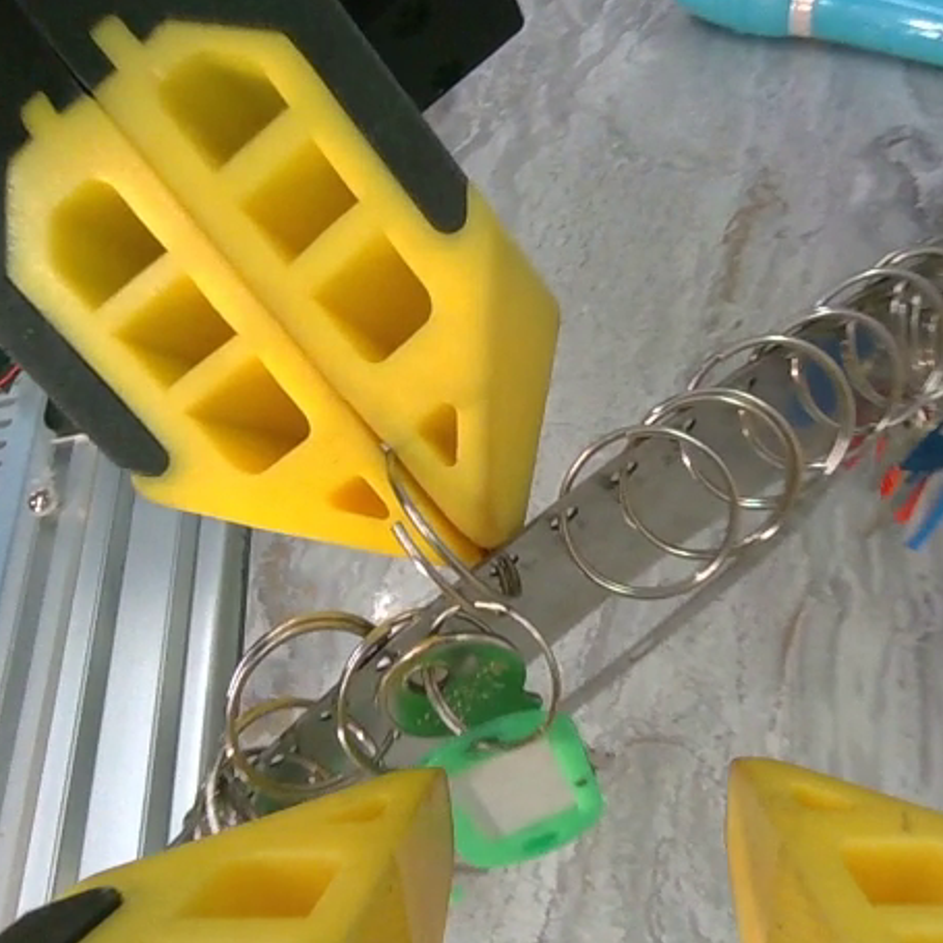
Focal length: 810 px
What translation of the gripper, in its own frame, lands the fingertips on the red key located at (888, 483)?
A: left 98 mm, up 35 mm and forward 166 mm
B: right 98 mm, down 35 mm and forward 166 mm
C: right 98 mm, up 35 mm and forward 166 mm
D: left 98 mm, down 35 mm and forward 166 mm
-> B
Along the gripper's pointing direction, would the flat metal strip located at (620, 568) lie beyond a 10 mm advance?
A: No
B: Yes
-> B
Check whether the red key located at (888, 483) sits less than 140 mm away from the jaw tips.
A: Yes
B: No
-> B
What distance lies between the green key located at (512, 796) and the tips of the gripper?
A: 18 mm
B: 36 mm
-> A
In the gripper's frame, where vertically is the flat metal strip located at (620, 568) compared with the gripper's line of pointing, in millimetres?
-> up 19 mm
